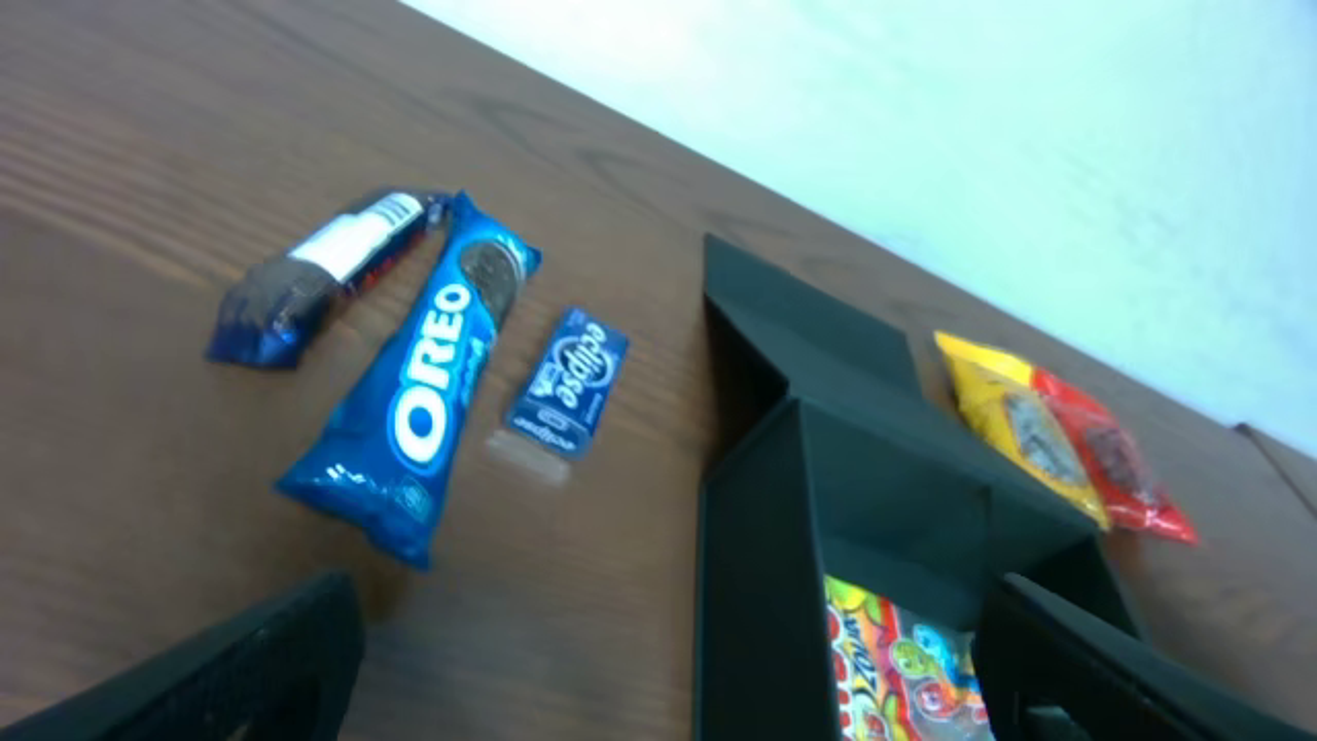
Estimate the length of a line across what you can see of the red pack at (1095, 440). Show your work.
Real size ≈ 16.1 cm
Edge pixels: (1049, 373), (1159, 534)
Size in the image = sqrt((1159 - 1049)^2 + (534 - 373)^2) = 195 px
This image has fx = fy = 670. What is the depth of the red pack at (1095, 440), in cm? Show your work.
Distance = focal length * real size / size in the image = 670 * 16.1 / 195 = 55.3 cm
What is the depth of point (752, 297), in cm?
48.5
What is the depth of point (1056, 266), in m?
0.755
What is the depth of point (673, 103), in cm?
60.3
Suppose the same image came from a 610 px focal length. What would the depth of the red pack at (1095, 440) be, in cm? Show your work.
Distance = focal length * real size / size in the image = 610 * 16.1 / 195 = 50.4 cm
